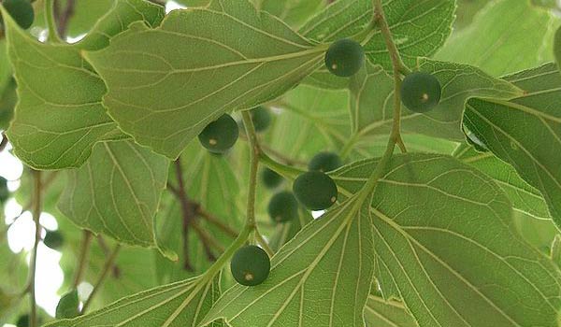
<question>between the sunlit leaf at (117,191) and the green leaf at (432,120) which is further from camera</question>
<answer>The sunlit leaf.</answer>
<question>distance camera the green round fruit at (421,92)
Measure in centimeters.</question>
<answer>29.4 cm.</answer>
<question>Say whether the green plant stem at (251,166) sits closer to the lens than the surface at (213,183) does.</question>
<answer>Yes.</answer>
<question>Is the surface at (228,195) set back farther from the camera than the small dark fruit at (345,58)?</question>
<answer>Yes.</answer>
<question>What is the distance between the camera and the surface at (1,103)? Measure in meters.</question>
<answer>0.435 m.</answer>
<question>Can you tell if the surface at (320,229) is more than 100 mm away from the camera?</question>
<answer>Yes.</answer>
